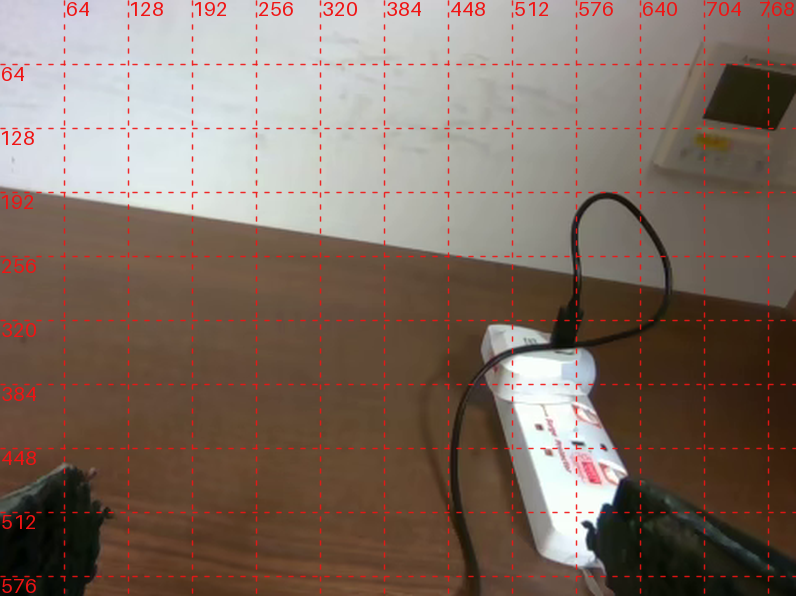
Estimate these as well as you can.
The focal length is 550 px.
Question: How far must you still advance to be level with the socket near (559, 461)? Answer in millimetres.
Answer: About 182 millimetres.

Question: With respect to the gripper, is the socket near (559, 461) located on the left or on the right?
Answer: Right.

